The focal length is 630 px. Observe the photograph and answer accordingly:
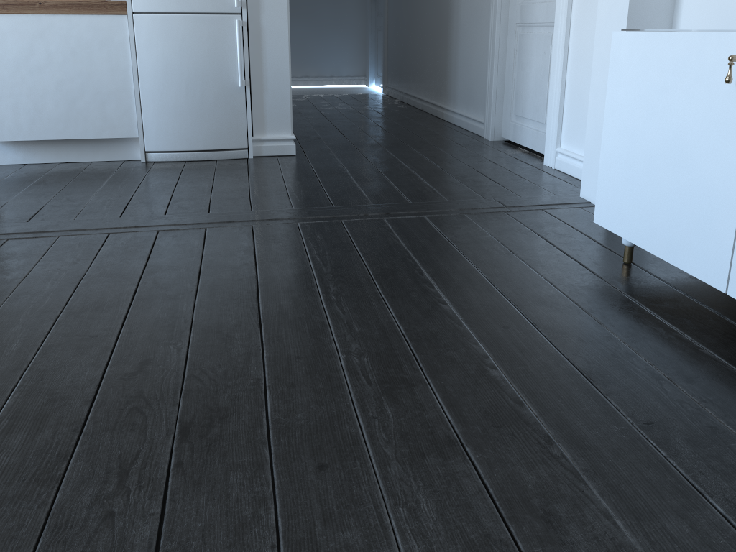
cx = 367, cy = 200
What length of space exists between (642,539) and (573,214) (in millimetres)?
1773

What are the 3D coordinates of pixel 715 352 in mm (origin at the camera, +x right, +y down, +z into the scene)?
(820, 359, 1494)

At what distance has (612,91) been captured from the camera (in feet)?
6.40

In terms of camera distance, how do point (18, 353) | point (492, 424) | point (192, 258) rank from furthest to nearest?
point (192, 258)
point (18, 353)
point (492, 424)

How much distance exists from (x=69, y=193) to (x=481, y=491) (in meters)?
2.49

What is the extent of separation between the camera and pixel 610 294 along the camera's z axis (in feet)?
5.98

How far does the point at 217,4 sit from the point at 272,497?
2947 mm

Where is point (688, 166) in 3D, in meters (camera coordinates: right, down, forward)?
(0.83, -0.09, 1.64)

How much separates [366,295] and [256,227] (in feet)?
2.52

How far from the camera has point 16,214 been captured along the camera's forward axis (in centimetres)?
258

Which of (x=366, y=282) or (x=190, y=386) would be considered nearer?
(x=190, y=386)

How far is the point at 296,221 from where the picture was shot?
250 centimetres

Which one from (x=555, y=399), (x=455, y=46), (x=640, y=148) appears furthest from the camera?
(x=455, y=46)

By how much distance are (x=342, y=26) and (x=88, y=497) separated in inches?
310

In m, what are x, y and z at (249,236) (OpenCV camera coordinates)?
(-0.43, 0.13, 2.32)

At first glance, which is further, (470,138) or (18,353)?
(470,138)

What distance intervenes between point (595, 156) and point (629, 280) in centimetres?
93

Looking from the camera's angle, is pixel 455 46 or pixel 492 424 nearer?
pixel 492 424

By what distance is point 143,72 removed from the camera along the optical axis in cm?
347

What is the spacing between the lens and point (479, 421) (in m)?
1.23

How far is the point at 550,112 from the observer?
346cm

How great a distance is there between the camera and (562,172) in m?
3.38

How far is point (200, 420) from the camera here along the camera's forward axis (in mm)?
1231
